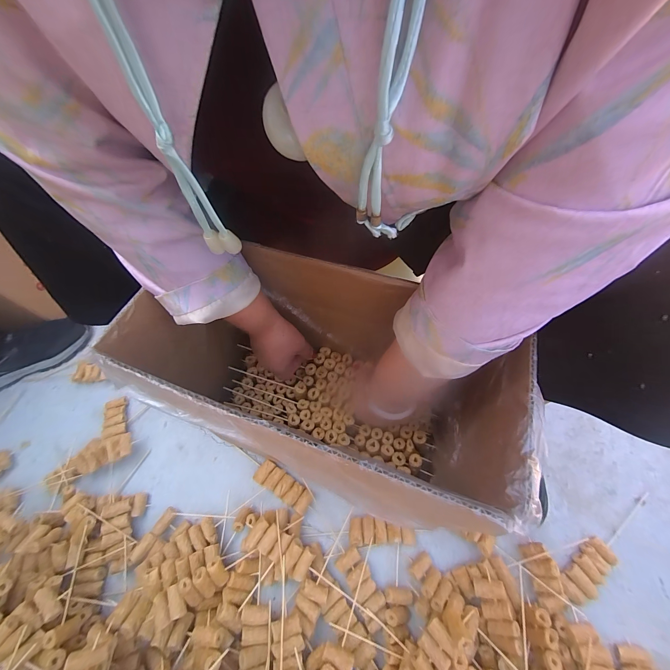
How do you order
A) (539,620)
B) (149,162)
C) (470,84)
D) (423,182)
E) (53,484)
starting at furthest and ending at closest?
(53,484), (539,620), (149,162), (423,182), (470,84)

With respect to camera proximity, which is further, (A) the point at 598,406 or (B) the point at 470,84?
(A) the point at 598,406

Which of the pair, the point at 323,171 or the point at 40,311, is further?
the point at 40,311

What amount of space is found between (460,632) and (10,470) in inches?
31.12

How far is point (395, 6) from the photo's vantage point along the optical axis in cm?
10.5

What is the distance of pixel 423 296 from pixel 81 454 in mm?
647

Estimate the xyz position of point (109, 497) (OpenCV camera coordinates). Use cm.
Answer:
(-38.9, 27.9, 50.4)

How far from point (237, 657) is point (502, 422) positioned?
1.506 feet

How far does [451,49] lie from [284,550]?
1.777 feet

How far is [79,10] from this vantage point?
118mm

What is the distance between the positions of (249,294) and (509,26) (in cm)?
28.9

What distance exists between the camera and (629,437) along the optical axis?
52.5 centimetres

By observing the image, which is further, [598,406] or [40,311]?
[40,311]

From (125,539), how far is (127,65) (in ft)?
1.953

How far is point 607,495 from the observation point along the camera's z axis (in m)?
0.494

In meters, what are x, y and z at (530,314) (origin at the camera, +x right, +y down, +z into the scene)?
(0.131, -0.014, 0.196)

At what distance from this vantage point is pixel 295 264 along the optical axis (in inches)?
13.45

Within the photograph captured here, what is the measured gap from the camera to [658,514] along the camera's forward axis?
0.471 metres

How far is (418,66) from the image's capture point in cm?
11.8

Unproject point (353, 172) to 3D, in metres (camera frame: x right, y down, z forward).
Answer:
(0.010, -0.089, 0.160)

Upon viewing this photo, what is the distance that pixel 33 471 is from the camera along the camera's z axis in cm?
54.9

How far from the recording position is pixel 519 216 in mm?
157

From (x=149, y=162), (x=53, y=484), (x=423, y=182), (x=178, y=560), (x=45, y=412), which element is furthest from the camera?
(x=45, y=412)
